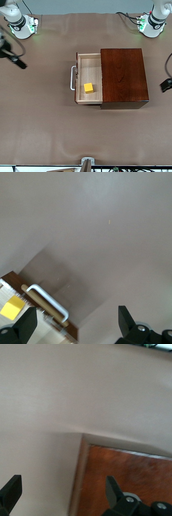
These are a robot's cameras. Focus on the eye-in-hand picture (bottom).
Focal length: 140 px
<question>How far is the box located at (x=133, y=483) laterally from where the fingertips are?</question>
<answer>right by 16.1cm</answer>
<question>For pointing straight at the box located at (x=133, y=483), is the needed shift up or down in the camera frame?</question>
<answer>down</answer>
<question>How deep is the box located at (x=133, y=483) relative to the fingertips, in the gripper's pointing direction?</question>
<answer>17.8cm</answer>
